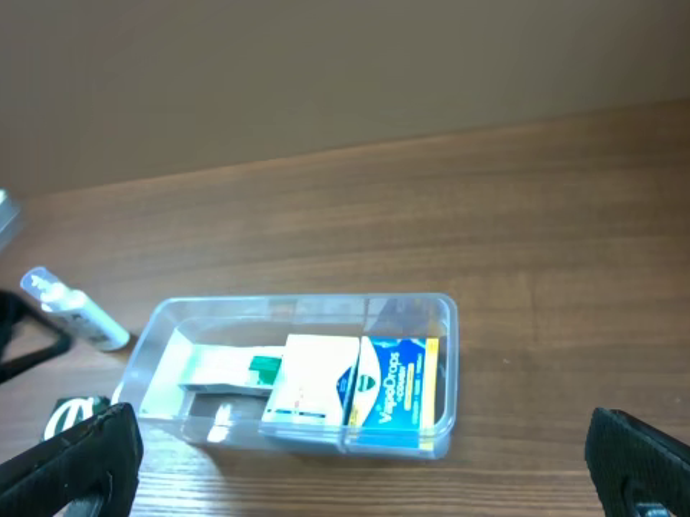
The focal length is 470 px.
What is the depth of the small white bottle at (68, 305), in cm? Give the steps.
Real size: about 13.8 cm
Opposite edges: (28, 273), (120, 347)
Apparent size = sqrt((120 - 28)^2 + (347 - 273)^2) = 118 px
Distance = focal length * real size / apparent size = 470 * 13.8 / 118 = 55.0 cm
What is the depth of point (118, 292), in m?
0.662
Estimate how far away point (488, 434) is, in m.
0.434
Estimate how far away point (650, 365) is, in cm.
44.4
